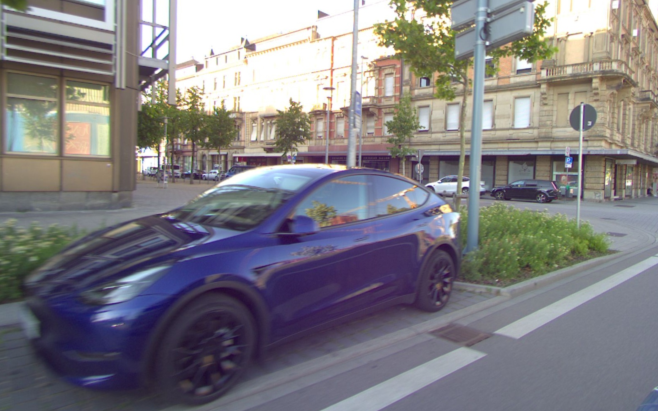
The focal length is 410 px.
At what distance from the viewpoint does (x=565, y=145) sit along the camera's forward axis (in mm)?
28901

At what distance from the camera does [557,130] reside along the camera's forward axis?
1148 inches

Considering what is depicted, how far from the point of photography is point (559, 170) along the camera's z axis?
29.1 metres

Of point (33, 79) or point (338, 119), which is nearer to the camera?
point (33, 79)

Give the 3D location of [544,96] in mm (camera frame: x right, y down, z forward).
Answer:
(15718, -7593, 29362)

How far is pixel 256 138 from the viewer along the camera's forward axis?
2073 inches

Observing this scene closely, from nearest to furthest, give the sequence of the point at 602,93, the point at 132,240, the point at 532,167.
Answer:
1. the point at 132,240
2. the point at 602,93
3. the point at 532,167

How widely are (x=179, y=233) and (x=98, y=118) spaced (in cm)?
1049

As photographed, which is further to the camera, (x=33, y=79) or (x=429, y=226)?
(x=33, y=79)

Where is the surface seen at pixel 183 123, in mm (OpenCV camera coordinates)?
(-13229, -7226, 37416)

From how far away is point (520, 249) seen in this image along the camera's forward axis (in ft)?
22.0

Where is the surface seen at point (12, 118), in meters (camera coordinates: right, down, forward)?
(-8.26, -2.19, 10.81)

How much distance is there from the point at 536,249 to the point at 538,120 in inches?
1072

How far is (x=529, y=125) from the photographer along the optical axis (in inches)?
1197

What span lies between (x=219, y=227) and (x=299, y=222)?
25.1 inches

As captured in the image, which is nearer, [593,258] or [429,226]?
[429,226]

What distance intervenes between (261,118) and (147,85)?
37.2 m

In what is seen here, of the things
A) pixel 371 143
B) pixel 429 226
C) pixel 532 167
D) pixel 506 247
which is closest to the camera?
pixel 429 226

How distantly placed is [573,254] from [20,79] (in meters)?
13.7

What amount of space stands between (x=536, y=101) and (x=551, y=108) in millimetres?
1265

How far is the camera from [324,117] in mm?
44112

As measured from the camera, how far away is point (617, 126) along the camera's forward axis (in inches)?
1152

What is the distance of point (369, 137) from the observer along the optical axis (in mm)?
40495
